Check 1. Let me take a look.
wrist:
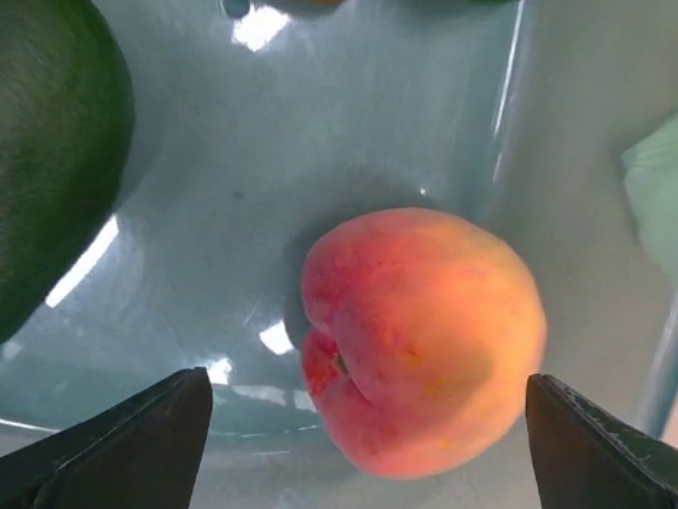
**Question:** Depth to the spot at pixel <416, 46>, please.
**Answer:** 21 centimeters.

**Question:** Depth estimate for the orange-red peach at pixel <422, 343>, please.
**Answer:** 15 centimeters.

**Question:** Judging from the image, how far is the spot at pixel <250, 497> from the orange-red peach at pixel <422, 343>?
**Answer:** 12 centimeters.

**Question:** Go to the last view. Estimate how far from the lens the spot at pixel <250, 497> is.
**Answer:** 24 centimeters.

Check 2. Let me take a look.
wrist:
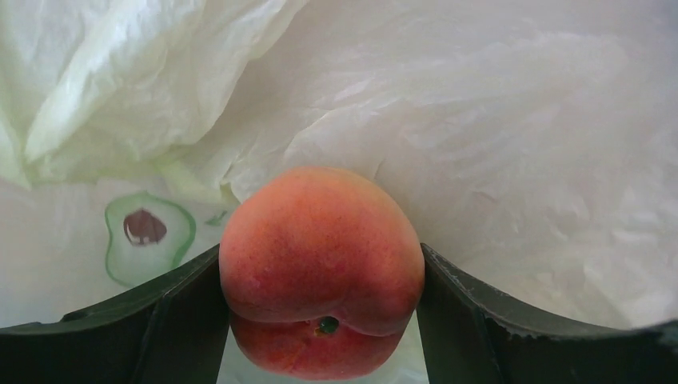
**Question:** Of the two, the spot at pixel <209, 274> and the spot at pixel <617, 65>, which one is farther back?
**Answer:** The spot at pixel <617, 65>.

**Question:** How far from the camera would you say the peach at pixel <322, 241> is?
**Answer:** 11 centimeters.

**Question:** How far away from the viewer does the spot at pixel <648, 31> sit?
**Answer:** 14 centimeters.

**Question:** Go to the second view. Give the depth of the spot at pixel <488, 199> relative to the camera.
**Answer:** 18 centimeters.

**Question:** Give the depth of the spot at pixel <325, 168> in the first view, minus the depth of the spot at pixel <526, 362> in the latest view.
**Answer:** 15 centimeters.

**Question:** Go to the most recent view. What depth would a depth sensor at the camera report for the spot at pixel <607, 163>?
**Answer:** 16 centimeters.

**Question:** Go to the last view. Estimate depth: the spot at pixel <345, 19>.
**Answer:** 16 centimeters.

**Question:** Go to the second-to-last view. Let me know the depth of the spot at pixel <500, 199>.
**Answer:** 23 centimeters.

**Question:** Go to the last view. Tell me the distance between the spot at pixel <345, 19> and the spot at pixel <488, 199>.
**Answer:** 11 centimeters.

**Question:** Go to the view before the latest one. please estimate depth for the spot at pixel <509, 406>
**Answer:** 16 centimeters.

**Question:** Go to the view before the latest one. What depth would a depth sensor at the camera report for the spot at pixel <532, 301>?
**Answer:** 17 centimeters.

